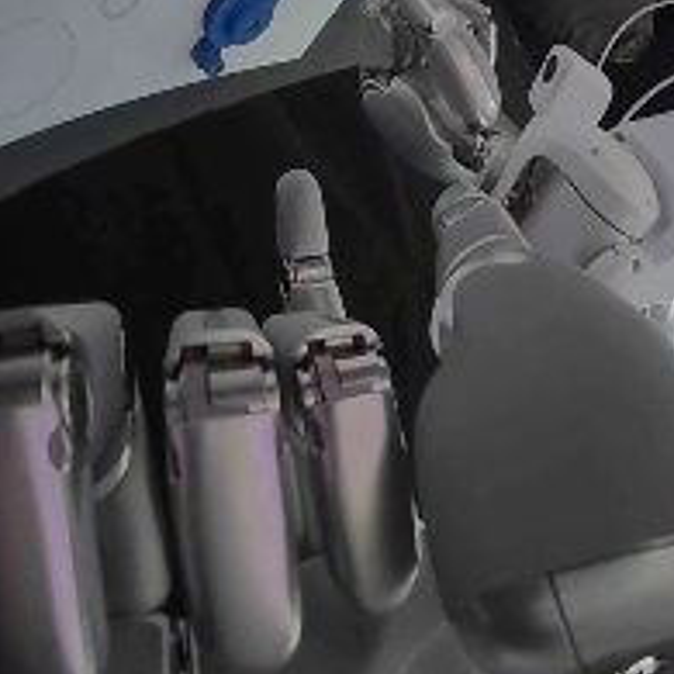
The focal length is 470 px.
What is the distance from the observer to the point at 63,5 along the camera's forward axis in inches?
7.24

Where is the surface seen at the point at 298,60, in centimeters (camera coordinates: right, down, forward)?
(-4.7, -23.4, 46.4)

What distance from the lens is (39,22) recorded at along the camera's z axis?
0.181 meters

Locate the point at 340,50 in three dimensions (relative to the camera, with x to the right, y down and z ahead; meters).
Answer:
(-0.003, -0.274, 0.517)

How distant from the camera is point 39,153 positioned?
0.902ft

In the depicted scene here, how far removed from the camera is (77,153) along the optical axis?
0.314 m

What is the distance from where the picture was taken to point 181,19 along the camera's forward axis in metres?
0.263

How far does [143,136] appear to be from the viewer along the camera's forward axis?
0.370 metres

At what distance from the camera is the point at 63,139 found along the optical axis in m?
0.285

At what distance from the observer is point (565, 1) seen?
4.062 ft

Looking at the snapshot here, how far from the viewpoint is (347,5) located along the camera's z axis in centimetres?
42.1

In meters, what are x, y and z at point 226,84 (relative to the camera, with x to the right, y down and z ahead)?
(-0.107, -0.181, 0.400)
